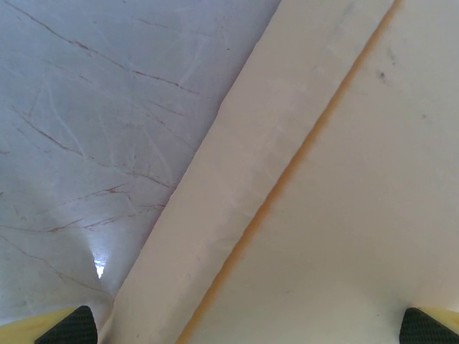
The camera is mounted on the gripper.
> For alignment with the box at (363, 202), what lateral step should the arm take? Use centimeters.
3.2 right
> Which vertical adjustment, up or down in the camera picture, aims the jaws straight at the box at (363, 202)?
up
